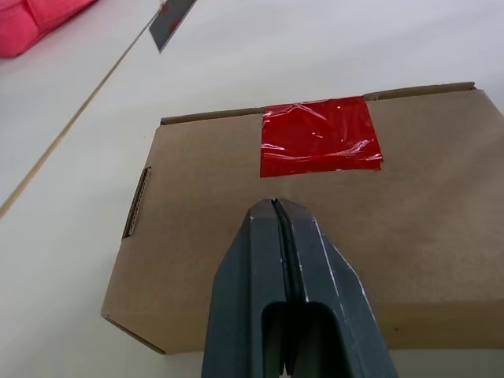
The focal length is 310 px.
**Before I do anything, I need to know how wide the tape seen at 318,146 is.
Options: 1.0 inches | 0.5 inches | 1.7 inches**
1.7 inches

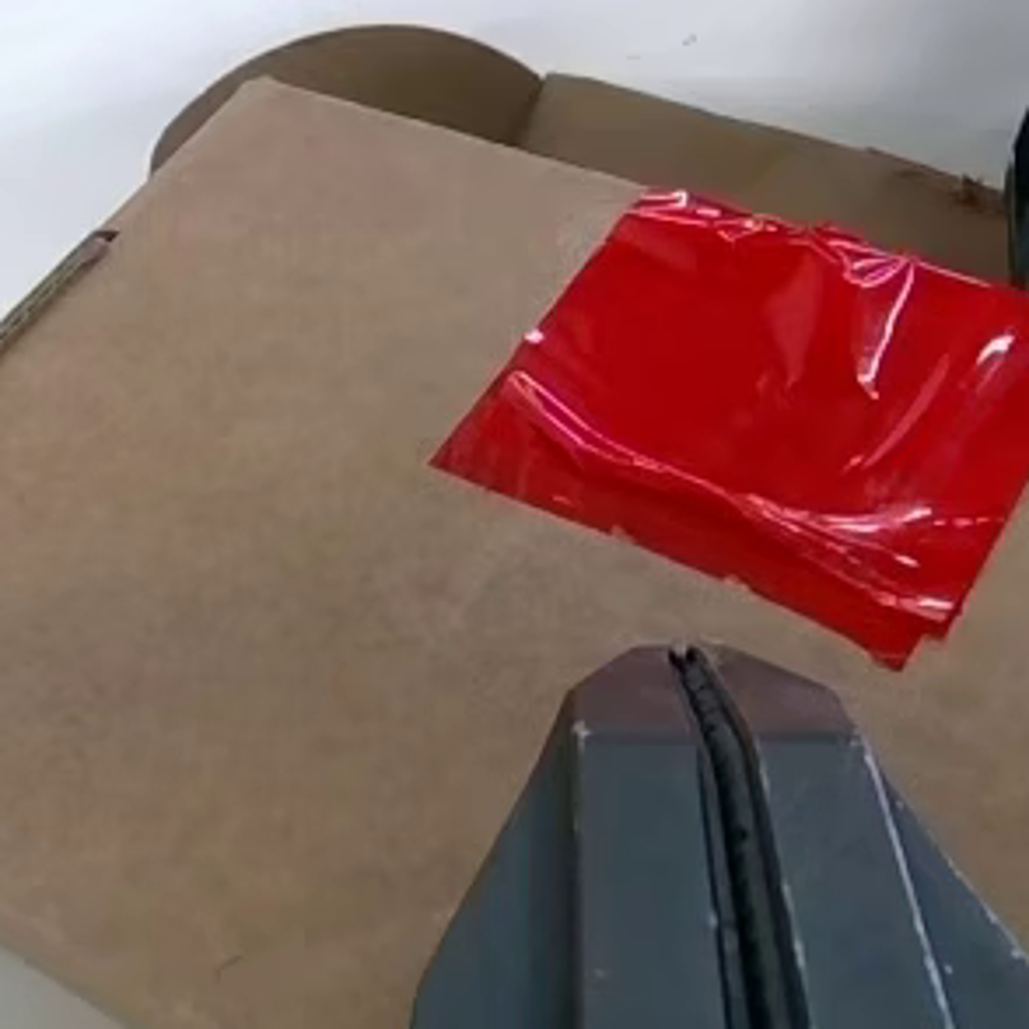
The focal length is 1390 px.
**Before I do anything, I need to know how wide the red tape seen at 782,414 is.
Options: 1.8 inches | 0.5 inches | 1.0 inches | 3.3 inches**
1.8 inches

